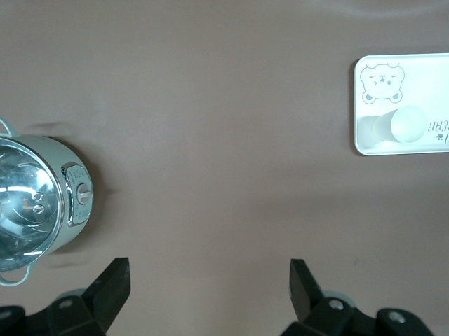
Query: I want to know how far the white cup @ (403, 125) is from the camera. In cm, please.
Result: 52.9 centimeters
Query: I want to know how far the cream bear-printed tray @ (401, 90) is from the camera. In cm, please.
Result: 61.4 centimeters
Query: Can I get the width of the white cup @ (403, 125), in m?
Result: 0.066 meters
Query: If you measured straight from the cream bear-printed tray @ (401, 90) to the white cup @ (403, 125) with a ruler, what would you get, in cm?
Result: 13.7 centimeters
